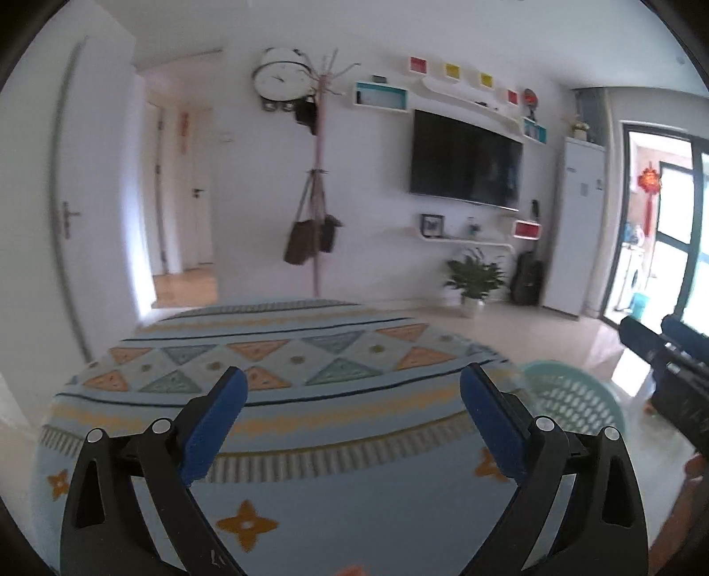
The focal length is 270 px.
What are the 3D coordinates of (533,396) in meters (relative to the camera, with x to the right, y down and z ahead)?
(0.206, 0.118, 0.247)

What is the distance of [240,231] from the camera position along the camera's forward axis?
5.350 feet

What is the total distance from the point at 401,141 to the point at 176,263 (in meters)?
2.759

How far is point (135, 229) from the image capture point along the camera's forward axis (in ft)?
5.312

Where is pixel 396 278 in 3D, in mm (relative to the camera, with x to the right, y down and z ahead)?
(311, -107, 2007)

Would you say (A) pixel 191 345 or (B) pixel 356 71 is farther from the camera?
(B) pixel 356 71

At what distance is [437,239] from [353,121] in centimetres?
100.5

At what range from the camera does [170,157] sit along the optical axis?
2.242 meters

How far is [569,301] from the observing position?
2.022m

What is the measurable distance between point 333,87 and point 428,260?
143.2cm

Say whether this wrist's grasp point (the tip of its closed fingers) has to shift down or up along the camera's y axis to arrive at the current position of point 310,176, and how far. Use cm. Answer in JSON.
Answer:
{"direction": "up", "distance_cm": 68.8}

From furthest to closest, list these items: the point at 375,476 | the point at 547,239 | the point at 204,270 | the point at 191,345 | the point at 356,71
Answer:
the point at 204,270 > the point at 547,239 > the point at 356,71 > the point at 191,345 > the point at 375,476

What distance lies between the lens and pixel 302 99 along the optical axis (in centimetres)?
128.7

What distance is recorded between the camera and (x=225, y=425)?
8.2cm

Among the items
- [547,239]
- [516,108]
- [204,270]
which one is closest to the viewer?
[516,108]

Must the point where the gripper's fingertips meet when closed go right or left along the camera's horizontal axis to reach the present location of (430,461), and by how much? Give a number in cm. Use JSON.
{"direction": "right", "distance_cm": 6.1}

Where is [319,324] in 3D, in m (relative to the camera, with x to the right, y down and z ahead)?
(-0.048, 0.043, 0.374)

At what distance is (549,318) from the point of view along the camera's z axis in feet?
6.637

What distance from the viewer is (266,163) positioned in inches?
59.21

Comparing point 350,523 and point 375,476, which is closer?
point 350,523

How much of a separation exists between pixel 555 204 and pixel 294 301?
2.793m

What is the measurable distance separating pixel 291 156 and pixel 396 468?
1717mm

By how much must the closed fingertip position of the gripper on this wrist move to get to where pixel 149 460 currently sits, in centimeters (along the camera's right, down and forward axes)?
(-5.4, 0.9, -8.5)

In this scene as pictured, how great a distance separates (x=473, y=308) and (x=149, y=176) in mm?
3475

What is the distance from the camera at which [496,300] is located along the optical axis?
2321 mm

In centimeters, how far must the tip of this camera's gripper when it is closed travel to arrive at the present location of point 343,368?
17.0

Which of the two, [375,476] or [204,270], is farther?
[204,270]
